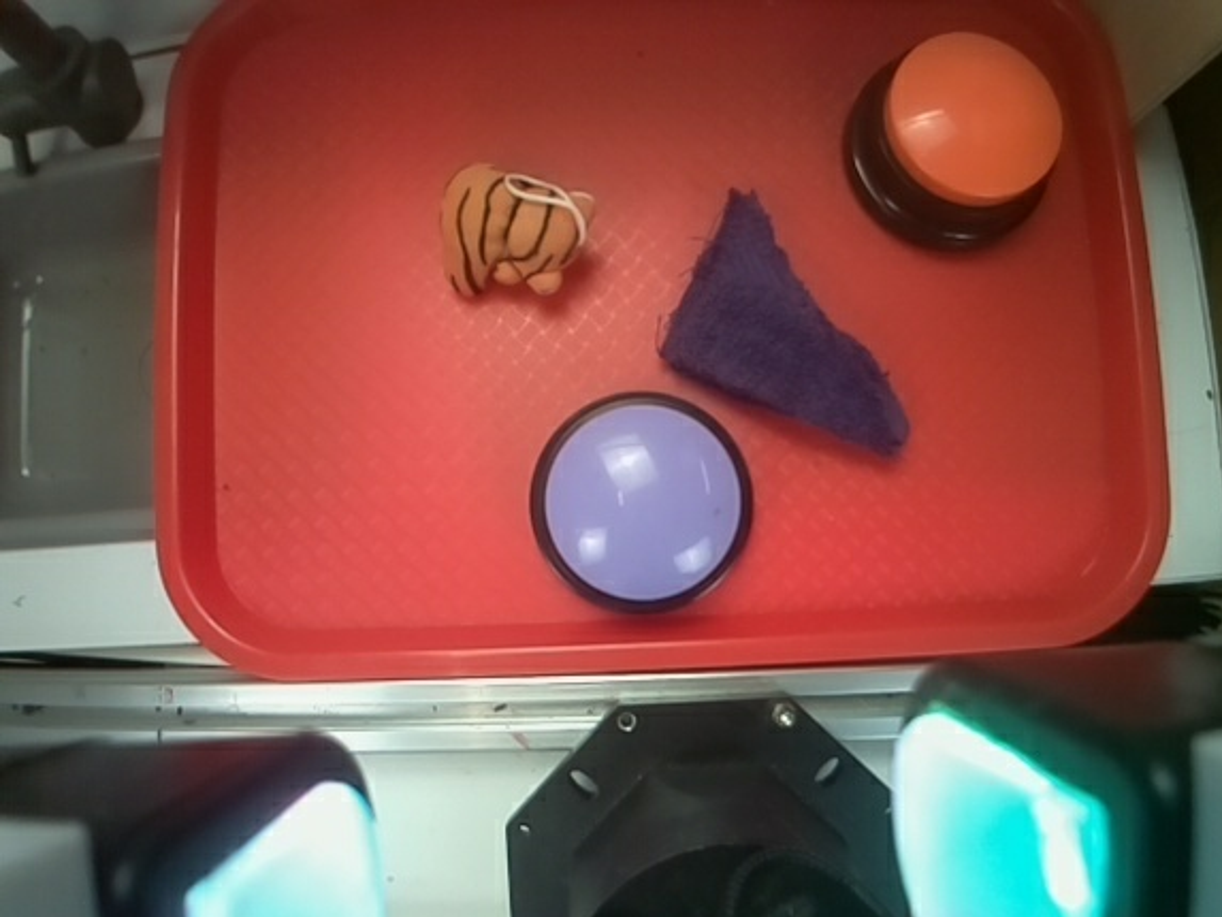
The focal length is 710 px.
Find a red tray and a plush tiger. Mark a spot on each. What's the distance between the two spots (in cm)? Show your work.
Red tray: pixel (256, 578), depth: about 29.3 cm
Plush tiger: pixel (515, 224), depth: about 27.2 cm
Difference in the image plane: about 18.1 cm
Depth difference = 29.3 - 27.2 = 2.1 cm
Straight-line distance = sqrt(difference in the image plane^2 + depth difference^2) = sqrt(18.1^2 + 2.1^2) = 18.2 cm
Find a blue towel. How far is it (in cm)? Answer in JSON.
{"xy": [781, 333], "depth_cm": 28.4}
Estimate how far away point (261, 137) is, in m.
0.296
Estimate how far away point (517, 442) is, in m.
0.295
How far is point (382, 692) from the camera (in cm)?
29.4
